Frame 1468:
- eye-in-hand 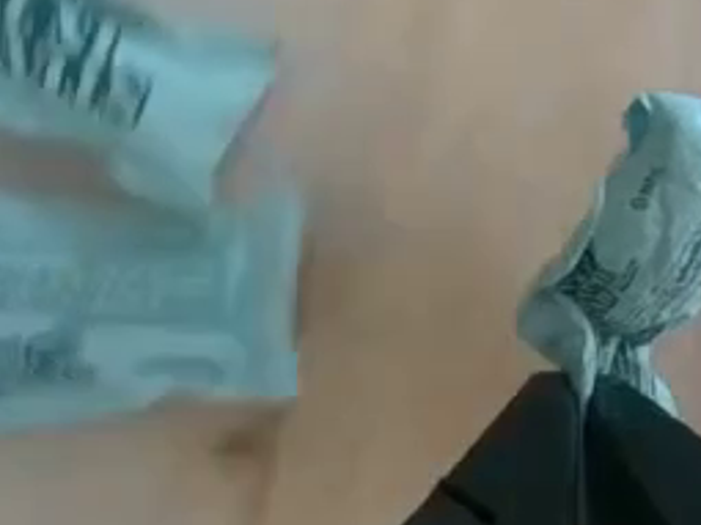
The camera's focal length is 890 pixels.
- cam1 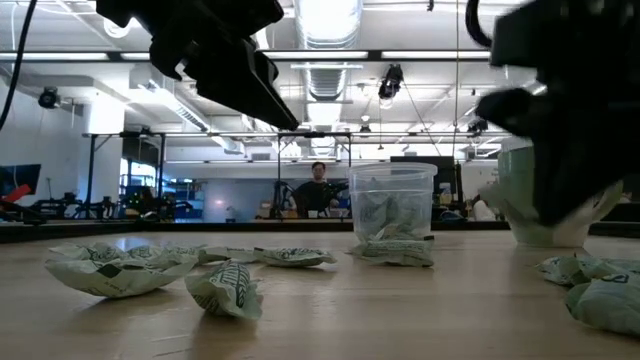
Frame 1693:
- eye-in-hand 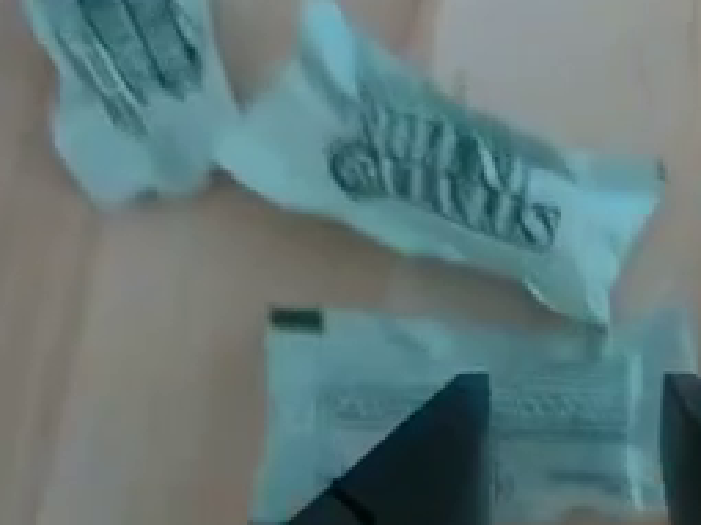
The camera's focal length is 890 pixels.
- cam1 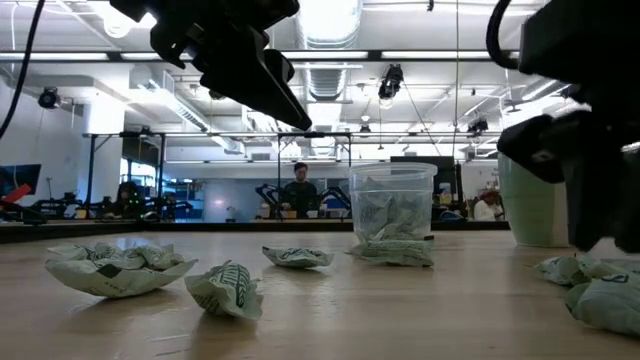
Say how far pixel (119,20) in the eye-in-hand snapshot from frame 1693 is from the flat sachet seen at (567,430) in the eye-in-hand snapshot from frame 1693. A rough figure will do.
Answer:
Best guess: 87 millimeters.
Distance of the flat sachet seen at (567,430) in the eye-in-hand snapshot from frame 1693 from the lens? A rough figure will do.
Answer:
Approximately 113 millimeters.
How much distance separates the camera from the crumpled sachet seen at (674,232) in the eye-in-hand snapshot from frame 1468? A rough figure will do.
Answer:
93 millimeters.
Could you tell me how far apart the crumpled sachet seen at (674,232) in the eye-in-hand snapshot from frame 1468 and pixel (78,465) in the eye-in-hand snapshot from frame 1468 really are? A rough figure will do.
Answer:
82 millimeters
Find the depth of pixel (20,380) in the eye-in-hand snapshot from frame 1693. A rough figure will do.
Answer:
139 millimeters or so.
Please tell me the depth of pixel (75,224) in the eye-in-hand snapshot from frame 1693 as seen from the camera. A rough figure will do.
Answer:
Roughly 142 millimeters.
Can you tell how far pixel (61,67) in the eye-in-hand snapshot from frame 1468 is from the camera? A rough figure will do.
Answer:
116 millimeters from the camera.
